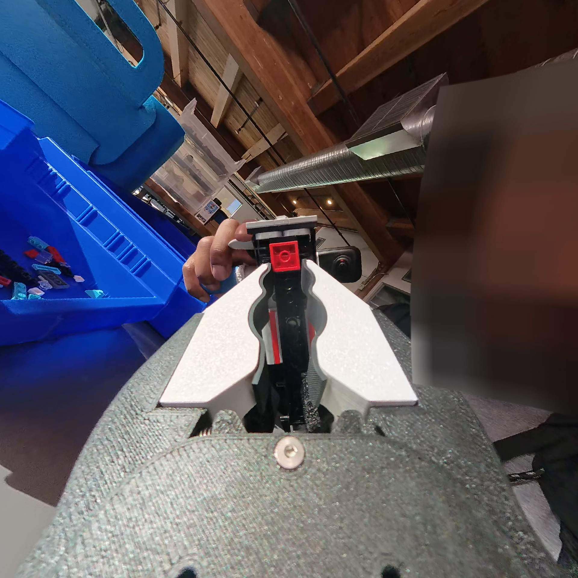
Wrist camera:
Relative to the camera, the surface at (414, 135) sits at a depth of 1.76 m.
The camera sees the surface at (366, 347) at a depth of 0.08 m.
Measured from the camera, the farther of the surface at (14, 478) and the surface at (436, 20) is the surface at (436, 20).
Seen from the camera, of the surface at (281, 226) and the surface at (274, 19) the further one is the surface at (274, 19).
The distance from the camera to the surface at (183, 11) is 4.05 m.
